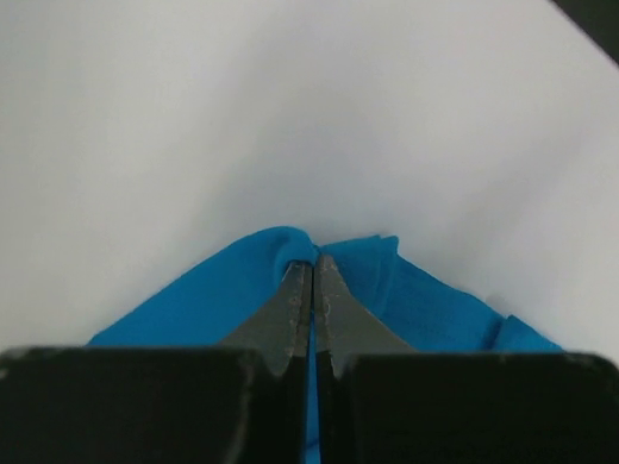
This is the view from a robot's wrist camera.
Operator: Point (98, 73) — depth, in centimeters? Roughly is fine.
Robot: 18
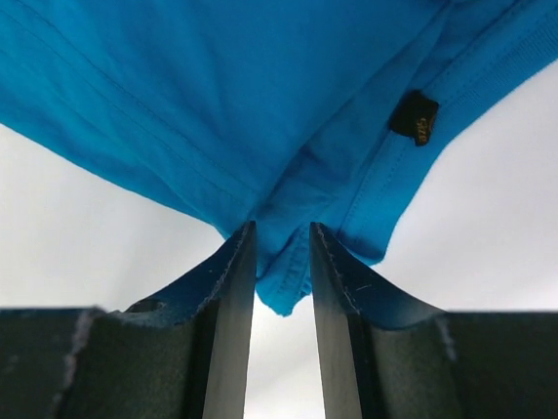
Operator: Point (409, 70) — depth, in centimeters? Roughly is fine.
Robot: 12
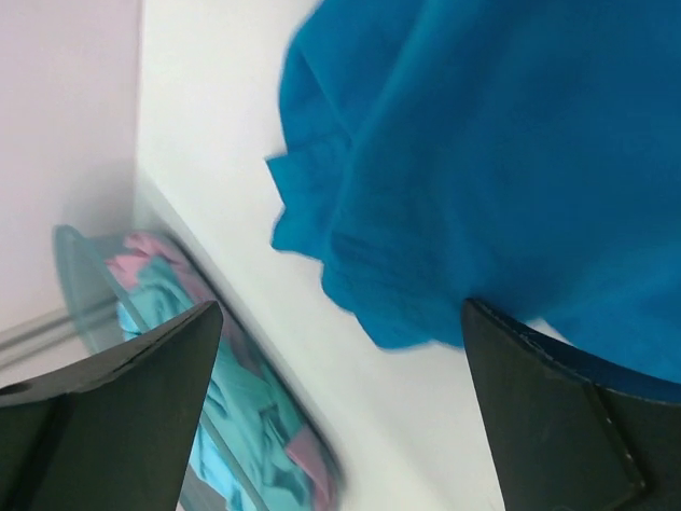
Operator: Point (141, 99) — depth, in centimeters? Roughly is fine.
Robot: 33
